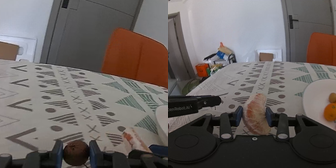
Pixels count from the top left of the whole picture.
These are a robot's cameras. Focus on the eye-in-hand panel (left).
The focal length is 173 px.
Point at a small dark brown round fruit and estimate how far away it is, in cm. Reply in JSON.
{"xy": [76, 153], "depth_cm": 12.7}
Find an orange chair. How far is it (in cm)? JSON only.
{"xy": [139, 60], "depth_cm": 84.7}
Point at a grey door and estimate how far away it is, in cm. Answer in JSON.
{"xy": [97, 7], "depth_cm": 149.2}
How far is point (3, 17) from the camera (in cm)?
135.9
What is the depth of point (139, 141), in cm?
19.1
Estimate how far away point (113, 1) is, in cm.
148.6
